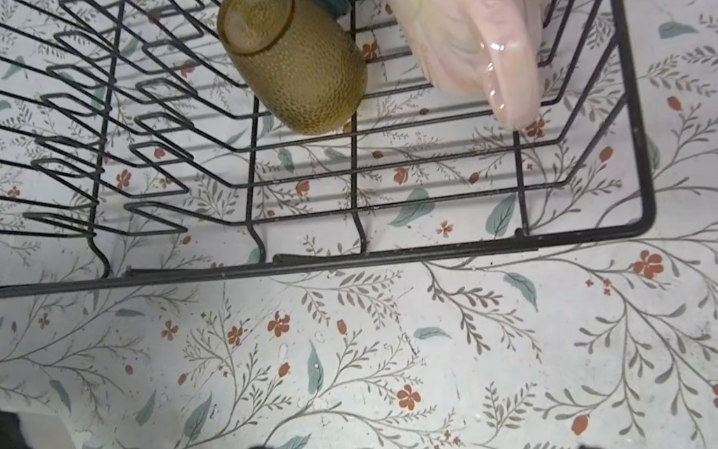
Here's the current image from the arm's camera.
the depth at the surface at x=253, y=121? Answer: 38.9 centimetres
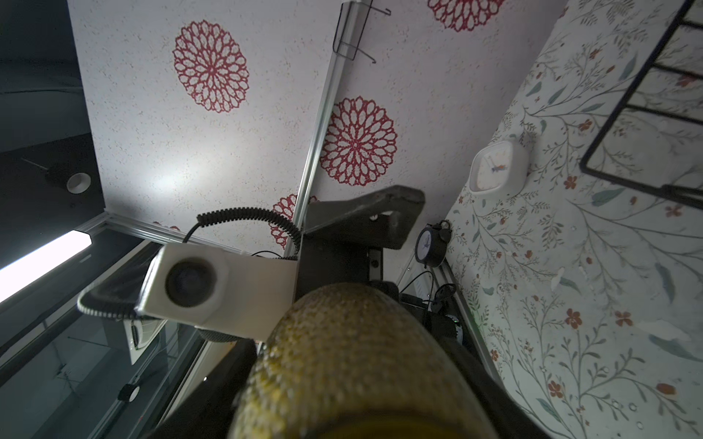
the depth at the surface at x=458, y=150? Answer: 61.3 centimetres
